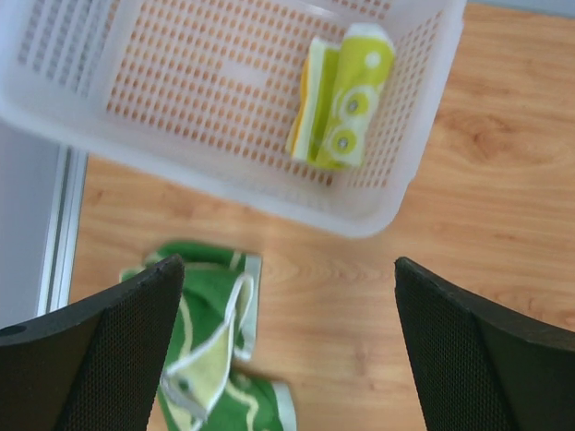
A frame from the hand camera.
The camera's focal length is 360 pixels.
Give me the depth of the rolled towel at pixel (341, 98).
34.5cm

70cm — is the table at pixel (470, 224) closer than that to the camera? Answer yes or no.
yes

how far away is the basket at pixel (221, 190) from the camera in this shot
29.0cm

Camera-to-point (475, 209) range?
40.4cm

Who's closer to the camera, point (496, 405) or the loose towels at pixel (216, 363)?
point (496, 405)

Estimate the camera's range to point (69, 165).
39.1cm

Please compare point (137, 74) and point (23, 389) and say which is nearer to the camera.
point (23, 389)

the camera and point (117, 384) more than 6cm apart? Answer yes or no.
yes

